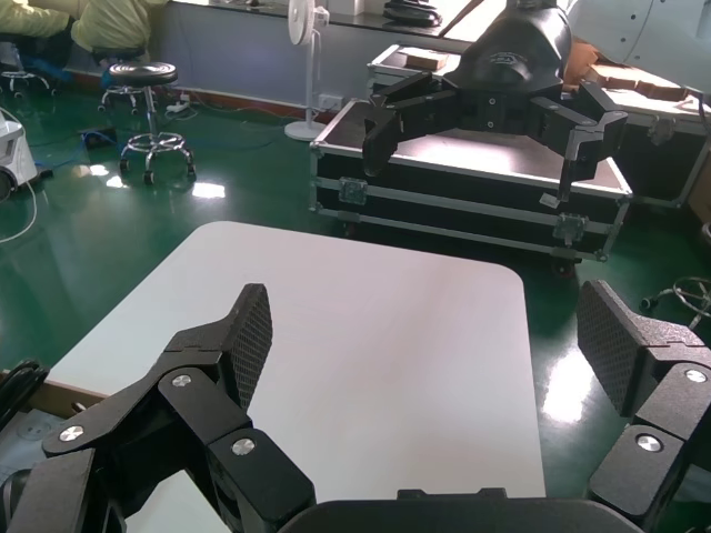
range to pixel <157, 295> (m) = 0.72
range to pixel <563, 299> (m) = 1.92
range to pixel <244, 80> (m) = 3.52
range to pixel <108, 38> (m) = 3.24
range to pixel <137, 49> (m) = 3.33
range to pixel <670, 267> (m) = 2.18
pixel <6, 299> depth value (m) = 1.83
